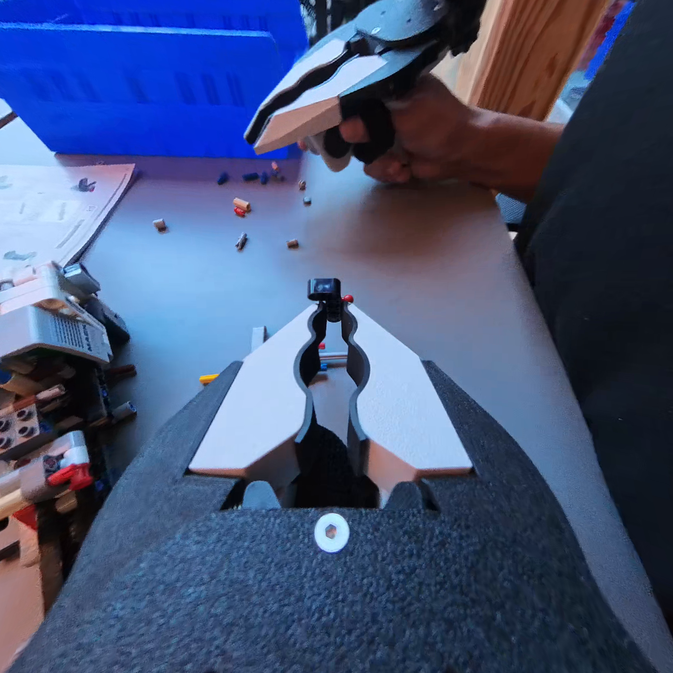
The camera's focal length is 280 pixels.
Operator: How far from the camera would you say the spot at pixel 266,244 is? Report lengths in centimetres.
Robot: 24.7
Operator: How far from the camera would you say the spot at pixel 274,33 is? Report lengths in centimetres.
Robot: 36.8
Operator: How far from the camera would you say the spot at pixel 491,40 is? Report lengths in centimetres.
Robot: 51.3
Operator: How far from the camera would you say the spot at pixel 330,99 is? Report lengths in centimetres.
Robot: 18.3
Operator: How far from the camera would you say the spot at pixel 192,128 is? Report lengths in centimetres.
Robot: 29.2
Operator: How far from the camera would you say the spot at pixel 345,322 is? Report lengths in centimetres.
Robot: 12.5
